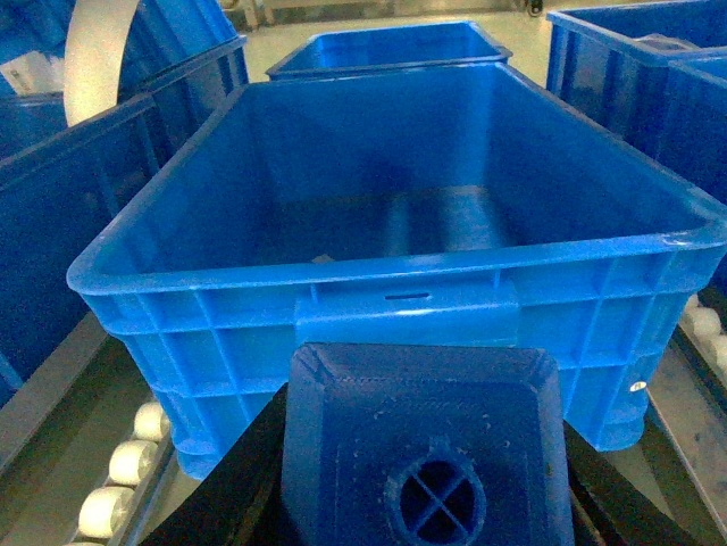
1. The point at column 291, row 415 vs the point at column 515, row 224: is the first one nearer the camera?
yes
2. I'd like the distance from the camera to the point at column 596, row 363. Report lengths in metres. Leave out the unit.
0.244
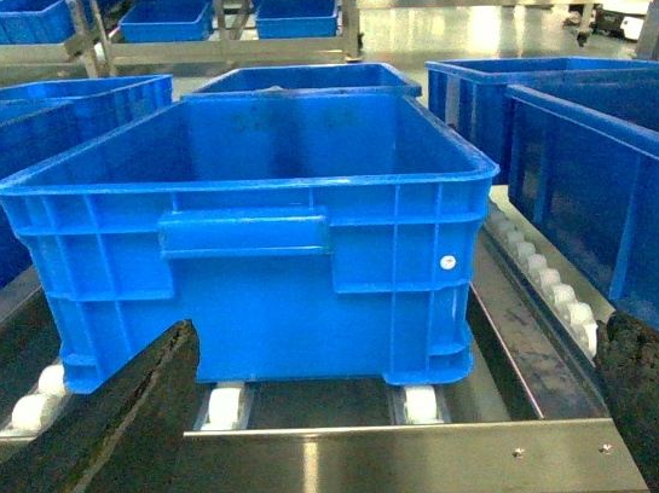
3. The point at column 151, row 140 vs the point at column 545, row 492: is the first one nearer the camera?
no
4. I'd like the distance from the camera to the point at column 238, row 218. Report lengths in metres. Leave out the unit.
0.287
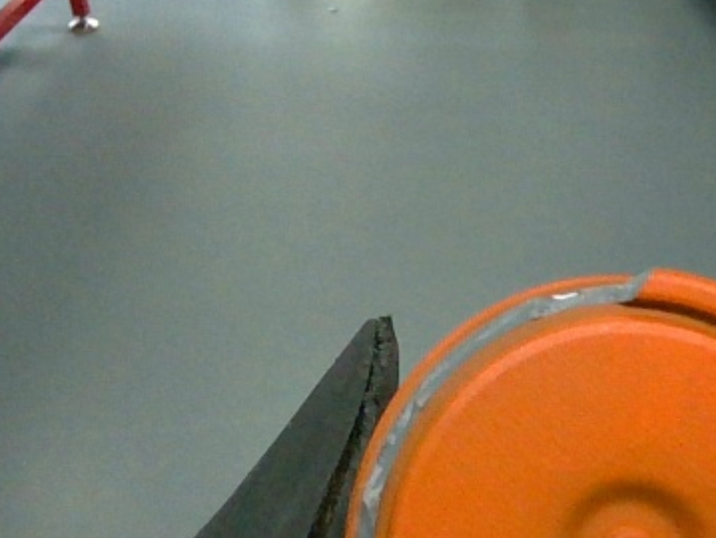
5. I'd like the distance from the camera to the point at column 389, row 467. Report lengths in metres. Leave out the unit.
0.067
